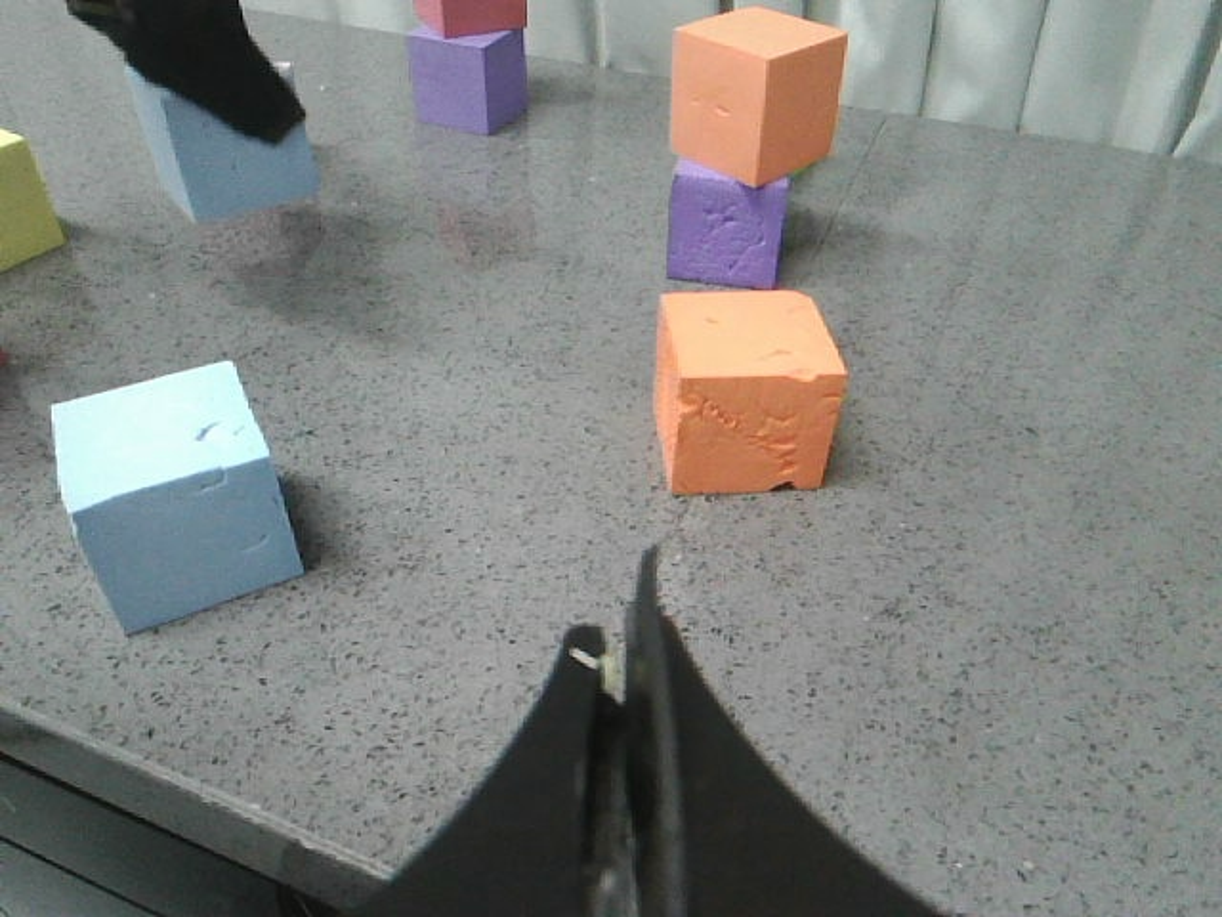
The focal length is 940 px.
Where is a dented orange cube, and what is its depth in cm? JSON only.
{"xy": [753, 377], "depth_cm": 34.4}
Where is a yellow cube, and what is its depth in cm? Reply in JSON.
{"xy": [31, 230], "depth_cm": 51.1}
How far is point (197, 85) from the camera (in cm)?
39.6
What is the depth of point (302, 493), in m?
0.378
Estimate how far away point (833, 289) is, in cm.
50.9
